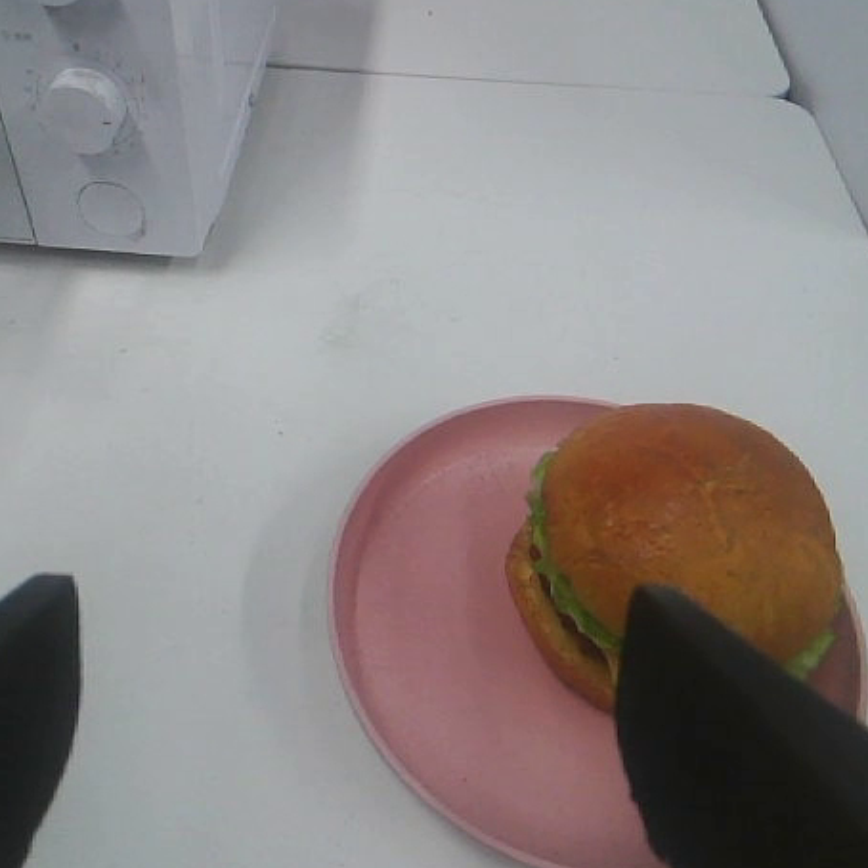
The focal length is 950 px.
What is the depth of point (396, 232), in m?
0.566
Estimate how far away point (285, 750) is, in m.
0.353
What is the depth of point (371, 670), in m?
0.364
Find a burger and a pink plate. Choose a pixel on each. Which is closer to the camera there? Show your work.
Burger: pixel (679, 530), depth ≈ 30.0 cm
Pink plate: pixel (436, 608), depth ≈ 38.4 cm
Comparison: 30.0 < 38.4
Closer: burger
